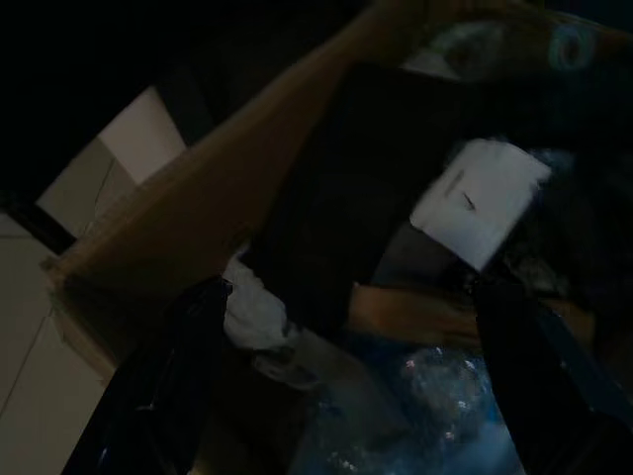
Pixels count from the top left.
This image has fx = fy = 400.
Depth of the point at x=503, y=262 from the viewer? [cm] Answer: Depth: 28.3 cm.
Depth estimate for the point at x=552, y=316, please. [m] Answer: It's roughly 0.083 m from the lens.
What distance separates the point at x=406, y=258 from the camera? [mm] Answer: It's about 299 mm away.
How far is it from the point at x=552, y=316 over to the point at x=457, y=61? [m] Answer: Just about 0.354 m.
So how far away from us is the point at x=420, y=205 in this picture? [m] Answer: Roughly 0.293 m.
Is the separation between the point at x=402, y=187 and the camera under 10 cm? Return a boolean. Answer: false
